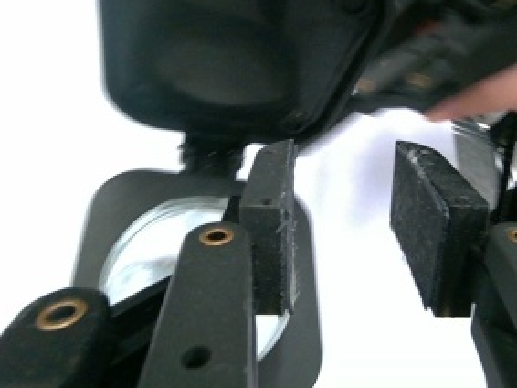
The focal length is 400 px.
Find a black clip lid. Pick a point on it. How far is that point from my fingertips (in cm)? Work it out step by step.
Where the fingertips would meet: pixel (340, 175), depth ≈ 11.2 cm
Black clip lid: pixel (238, 46), depth ≈ 10.7 cm
Ahead = object depth - fingertip depth = 10.7 - 11.2 = -0.5 cm
Right of the fingertips ≈ -2.8 cm
Down from the fingertips ≈ -3.5 cm
Straight-line distance = √(ahead² + right² + down²) = √((-0.5)² + (-2.8)² + (-3.5)²) = 4.5 cm
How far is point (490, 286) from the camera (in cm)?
7.1
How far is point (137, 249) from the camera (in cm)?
12.0
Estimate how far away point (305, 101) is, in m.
0.125
